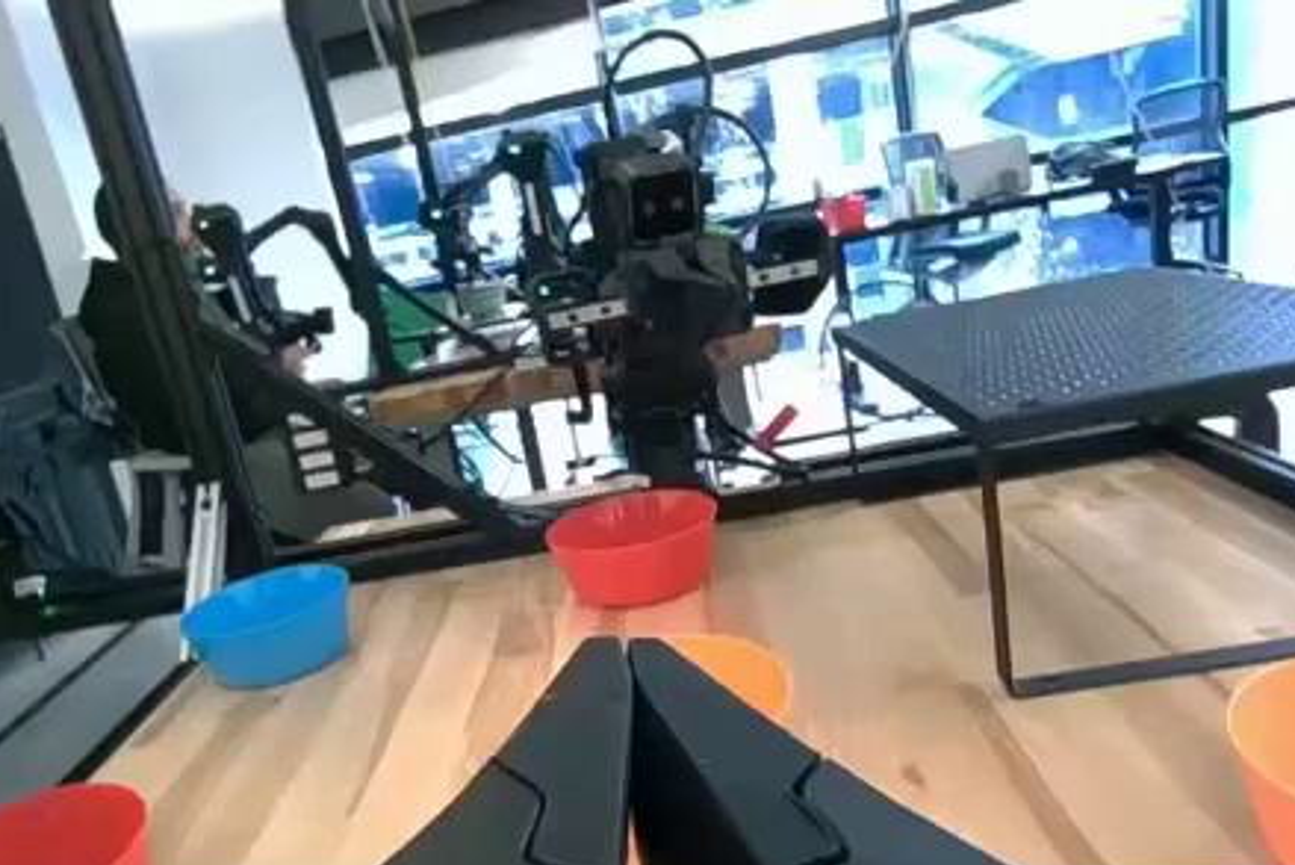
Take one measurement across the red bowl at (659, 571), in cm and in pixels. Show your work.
Physical span ≈ 10.2 cm
Edge pixels: (560, 565), (711, 535)
Span in pixels = √((711 - 560)² + (565 - 535)²) = 154 px
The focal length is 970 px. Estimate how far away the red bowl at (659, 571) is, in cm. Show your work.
Distance = focal length · physical span / span in pixels = 970 · 10.2 / 154 = 64.2 cm
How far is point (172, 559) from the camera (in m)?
0.92
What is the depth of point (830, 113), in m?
4.41
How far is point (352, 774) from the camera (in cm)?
50.4
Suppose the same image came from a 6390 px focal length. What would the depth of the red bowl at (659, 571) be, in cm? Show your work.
Distance = focal length · physical span / span in pixels = 6390 · 10.2 / 154 = 423.2 cm
